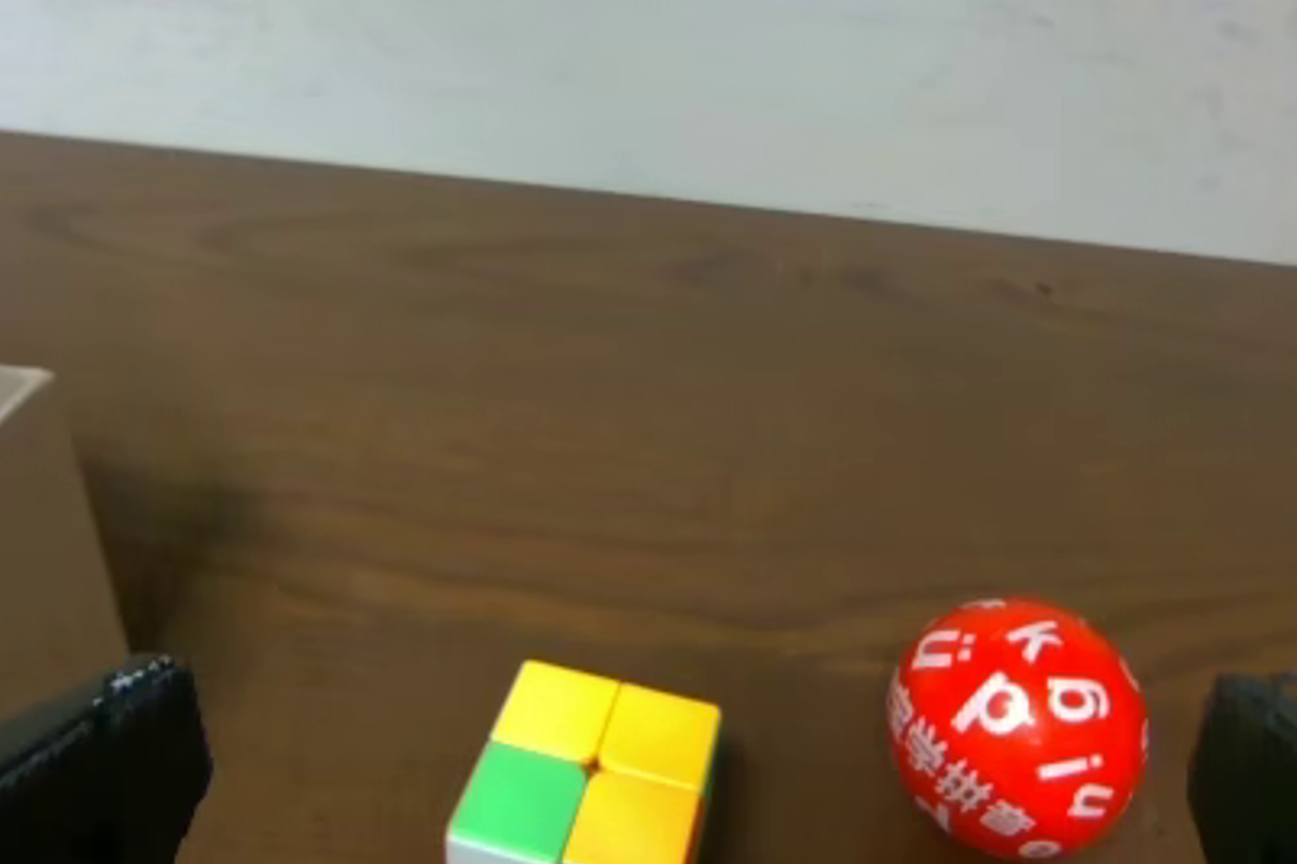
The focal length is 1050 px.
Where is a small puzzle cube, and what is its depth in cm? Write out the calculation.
Position in the image: (580, 817)
Edges: (461, 799), (696, 846)
Size in the image = √((696 - 461)² + (846 - 799)²) = 240 px
Physical size ≈ 4.9 cm
Depth = focal length · physical size / size in the image = 1050 · 4.9 / 240 = 21.4 cm
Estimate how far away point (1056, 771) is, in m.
0.239
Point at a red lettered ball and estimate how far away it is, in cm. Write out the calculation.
Position in the image: (1020, 729)
Edges: (930, 814), (1104, 640)
Size in the image = √((1104 - 930)² + (814 - 640)²) = 246 px
Physical size ≈ 6.0 cm
Depth = focal length · physical size / size in the image = 1050 · 6.0 / 246 = 25.6 cm
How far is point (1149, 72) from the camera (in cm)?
56.5
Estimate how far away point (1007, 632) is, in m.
0.255
